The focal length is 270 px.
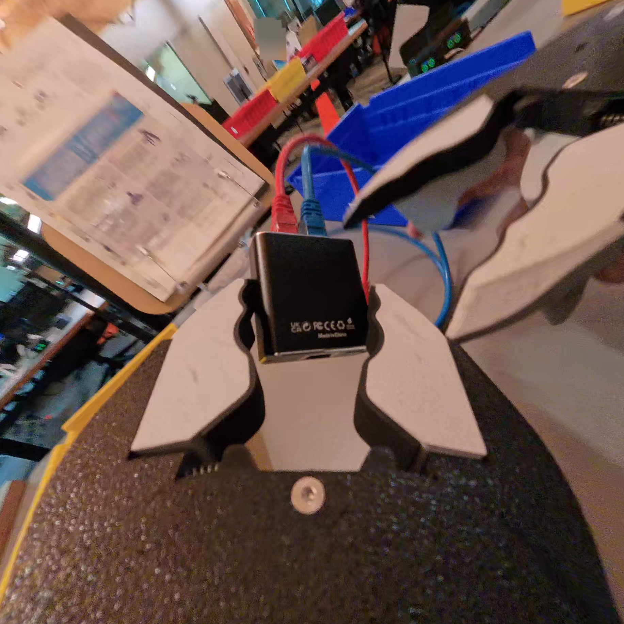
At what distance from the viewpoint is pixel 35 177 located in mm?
414

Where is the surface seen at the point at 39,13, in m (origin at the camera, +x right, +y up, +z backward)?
(-4.046, 4.441, -3.949)

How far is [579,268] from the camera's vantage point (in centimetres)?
8.3

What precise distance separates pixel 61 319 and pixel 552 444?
79.57 inches

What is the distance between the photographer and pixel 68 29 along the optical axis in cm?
45.1

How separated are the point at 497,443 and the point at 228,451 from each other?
0.059 m

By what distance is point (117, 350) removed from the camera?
2.897 meters

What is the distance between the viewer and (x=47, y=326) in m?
2.053

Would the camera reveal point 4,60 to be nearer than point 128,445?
No

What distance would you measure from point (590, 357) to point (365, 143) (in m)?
0.513

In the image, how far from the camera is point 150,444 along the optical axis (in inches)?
2.40

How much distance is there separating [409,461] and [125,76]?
2.223 feet

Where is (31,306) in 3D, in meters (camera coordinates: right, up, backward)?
(-2.243, 0.049, -2.178)

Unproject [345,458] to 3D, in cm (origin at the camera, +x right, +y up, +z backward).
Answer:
(2.9, -12.8, -24.5)

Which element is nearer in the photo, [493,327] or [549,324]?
[493,327]

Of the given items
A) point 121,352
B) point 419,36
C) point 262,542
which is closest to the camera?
point 262,542

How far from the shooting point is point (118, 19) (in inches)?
191.19

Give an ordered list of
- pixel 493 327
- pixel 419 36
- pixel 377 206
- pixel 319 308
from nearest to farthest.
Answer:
pixel 493 327 < pixel 319 308 < pixel 377 206 < pixel 419 36

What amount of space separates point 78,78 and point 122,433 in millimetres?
657

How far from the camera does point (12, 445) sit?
1780 mm

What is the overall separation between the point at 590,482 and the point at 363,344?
0.532 ft

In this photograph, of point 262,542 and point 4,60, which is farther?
point 4,60

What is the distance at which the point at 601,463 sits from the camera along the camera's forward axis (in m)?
0.161
